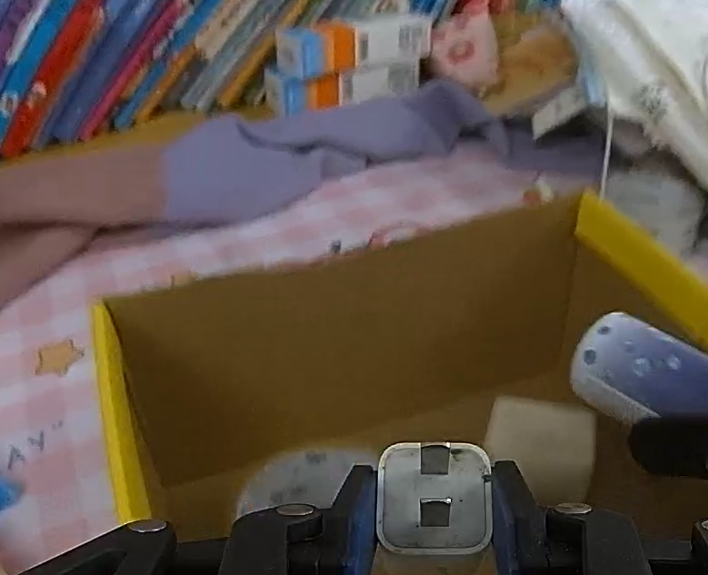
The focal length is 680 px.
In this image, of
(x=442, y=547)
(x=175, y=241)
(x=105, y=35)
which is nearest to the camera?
(x=442, y=547)

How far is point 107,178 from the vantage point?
19.85 inches

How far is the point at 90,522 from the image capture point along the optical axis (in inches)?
12.22

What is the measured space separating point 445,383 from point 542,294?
0.226 ft

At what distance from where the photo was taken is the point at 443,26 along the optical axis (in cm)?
65.7

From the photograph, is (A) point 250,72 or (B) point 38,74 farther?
(A) point 250,72

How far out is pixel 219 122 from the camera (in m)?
0.540

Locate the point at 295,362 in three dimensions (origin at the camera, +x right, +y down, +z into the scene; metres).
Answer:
(-0.027, 0.034, 0.311)

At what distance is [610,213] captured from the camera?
304mm

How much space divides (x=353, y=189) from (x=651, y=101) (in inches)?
10.27

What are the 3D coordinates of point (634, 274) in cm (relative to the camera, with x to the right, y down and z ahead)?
(12.8, -0.7, 29.4)

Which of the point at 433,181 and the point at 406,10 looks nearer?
the point at 433,181

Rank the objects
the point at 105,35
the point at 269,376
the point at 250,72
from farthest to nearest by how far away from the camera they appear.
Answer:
the point at 250,72, the point at 105,35, the point at 269,376

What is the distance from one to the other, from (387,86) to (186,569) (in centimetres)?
60.5

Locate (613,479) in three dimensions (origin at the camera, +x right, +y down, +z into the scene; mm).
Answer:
(125, 94, 305)

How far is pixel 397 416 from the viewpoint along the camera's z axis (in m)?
0.354

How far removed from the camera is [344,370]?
32.3 cm

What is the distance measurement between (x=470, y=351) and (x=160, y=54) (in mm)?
433

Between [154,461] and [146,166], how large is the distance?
274 millimetres

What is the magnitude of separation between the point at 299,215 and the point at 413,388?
0.797 feet

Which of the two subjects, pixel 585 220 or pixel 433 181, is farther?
pixel 433 181

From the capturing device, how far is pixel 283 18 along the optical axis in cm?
62.0

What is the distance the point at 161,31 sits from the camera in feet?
1.926
